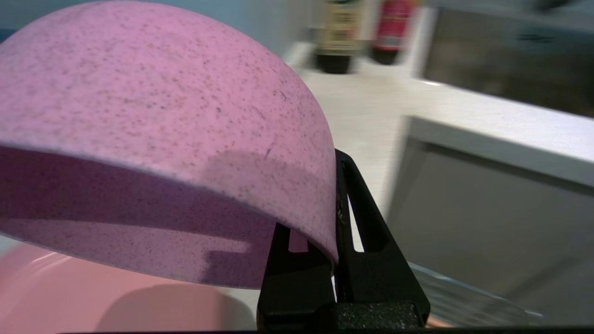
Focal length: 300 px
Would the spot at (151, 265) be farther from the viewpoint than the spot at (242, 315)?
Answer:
No.
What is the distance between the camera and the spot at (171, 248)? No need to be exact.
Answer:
Roughly 18 cm.
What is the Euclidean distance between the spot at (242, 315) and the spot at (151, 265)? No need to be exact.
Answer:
Roughly 10 cm.
